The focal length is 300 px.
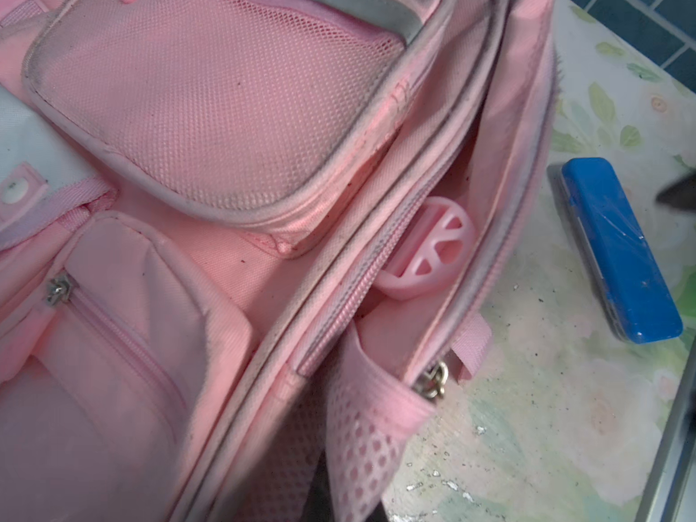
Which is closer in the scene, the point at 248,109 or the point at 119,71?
the point at 248,109

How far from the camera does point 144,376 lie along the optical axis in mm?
103

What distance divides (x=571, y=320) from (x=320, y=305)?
0.836ft

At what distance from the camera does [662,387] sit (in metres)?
0.24

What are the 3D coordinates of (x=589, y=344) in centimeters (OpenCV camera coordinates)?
(19.6, 6.4, 24.6)

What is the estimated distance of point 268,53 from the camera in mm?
123

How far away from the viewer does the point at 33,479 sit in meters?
0.10

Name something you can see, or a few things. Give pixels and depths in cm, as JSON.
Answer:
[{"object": "pink round disc", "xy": [429, 248], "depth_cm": 8.4}, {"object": "blue case", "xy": [619, 248], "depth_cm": 26.2}]

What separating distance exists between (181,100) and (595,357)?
32.0 centimetres

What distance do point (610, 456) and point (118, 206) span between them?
0.35 m

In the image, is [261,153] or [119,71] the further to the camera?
[119,71]

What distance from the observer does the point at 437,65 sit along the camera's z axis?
4.59 inches

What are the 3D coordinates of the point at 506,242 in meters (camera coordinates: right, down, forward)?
(0.041, -0.004, 0.079)

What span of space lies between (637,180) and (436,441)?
12.75 inches

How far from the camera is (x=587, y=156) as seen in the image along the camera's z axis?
319 millimetres

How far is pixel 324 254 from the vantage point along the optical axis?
0.295 feet

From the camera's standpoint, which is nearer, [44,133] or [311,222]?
[311,222]

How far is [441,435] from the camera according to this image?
0.20m
